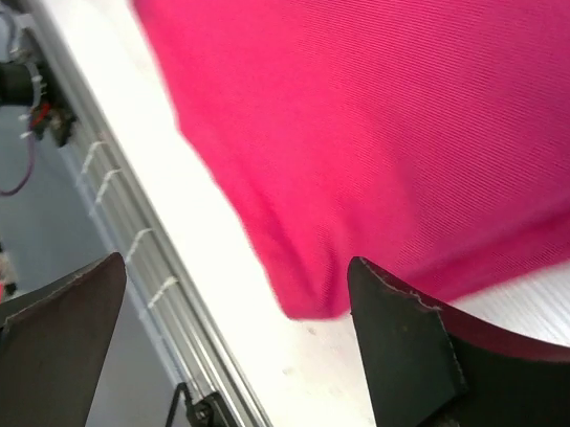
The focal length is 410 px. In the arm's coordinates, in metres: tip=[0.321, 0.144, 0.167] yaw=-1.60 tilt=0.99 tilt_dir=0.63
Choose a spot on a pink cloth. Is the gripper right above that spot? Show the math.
Pink cloth: pixel (384, 112)
Going straight down, the gripper lands at: (388, 224)
Gap right in the image ≈ -0.007 m
Gap up in the image ≈ 0.064 m
Image right, in the arm's axes = (cos(yaw), sin(yaw)) = (cos(-1.60), sin(-1.60)) = (-0.029, -1.000)
Image up, in the arm's axes = (-sin(yaw), cos(yaw)) = (1.000, -0.029)
Move = gap right × image right + gap up × image up = -0.007 × (-0.029, -1.000) + 0.064 × (1.000, -0.029) = (0.064, 0.005) m
New position = tip + move = (0.321, 0.144) + (0.064, 0.005) = (0.385, 0.149) m
Distance to move = √(0.064² + 0.005²) = 0.064 m
Lined up (within 0.02 m)? 0.064 ≥ 0.02, so no
